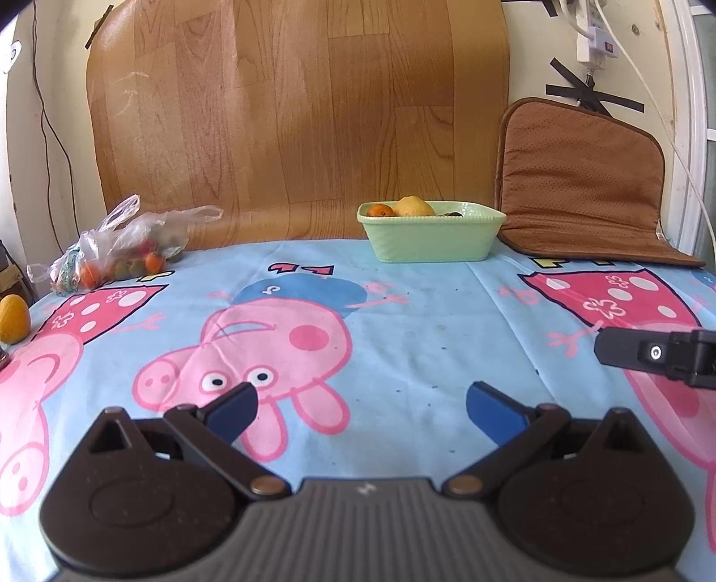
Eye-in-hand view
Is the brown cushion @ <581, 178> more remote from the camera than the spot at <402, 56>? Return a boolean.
True
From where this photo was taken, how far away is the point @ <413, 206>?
0.420 meters.
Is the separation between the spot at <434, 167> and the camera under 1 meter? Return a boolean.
True
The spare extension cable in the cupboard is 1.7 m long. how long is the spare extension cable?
1.7 m
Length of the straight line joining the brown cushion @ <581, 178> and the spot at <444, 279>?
0.353 meters.
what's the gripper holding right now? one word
Nothing
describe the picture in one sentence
A black two-fingered gripper is open over a table with a blue cartoon-pig tablecloth, with a green basket, a clear plastic bag and a brown padded cushion toward the back.
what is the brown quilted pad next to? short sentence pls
It's next to the pale green basket.
